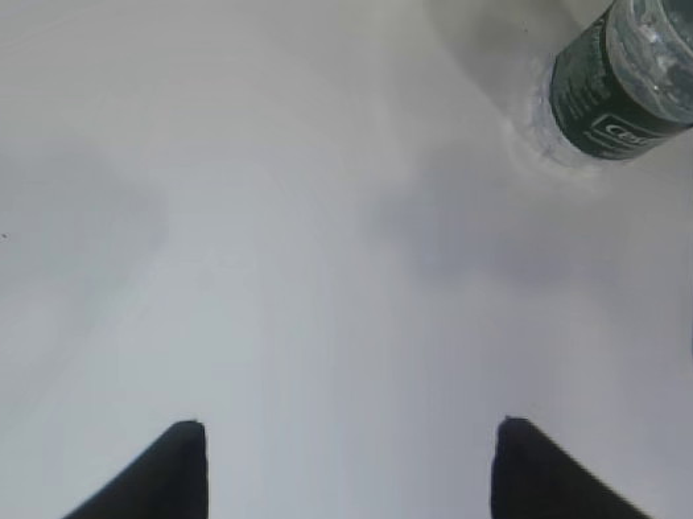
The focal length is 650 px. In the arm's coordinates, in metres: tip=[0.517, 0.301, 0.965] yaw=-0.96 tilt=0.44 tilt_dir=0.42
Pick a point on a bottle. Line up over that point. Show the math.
Bottle: pixel (648, 73)
Going straight down, the gripper lands at: (309, 387)
Offset right in the picture ≈ 0.116 m
Offset up in the picture ≈ 0.118 m
Picture right, in the arm's axes = (cos(yaw), sin(yaw)) = (cos(-0.96), sin(-0.96)) = (0.574, -0.819)
Picture up, in the arm's axes = (-sin(yaw), cos(yaw)) = (0.819, 0.574)
Move = offset right × picture right + offset up × picture up = 0.116 × (0.574, -0.819) + 0.118 × (0.819, 0.574) = (0.163, -0.027) m
New position = tip + move = (0.517, 0.301) + (0.163, -0.027) = (0.680, 0.274) m
Distance to move = √(0.163² + (-0.027)²) = 0.165 m
Lined up to begin with (within 0.02 m)? 0.165 ≥ 0.02, so no
